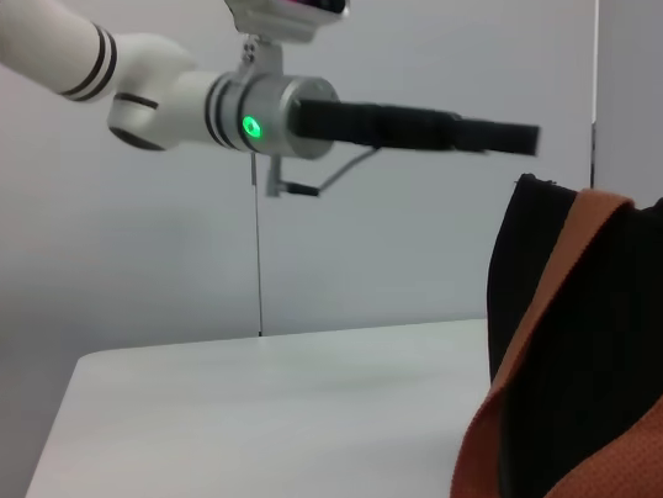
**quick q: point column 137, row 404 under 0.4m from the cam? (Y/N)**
N.

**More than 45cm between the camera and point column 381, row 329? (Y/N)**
Y.

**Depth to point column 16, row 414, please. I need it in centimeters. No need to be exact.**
84cm.

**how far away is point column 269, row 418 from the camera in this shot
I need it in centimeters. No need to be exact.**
66cm.

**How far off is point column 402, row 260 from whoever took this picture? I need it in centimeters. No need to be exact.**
92cm.

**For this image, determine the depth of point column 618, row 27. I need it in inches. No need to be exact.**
36in.

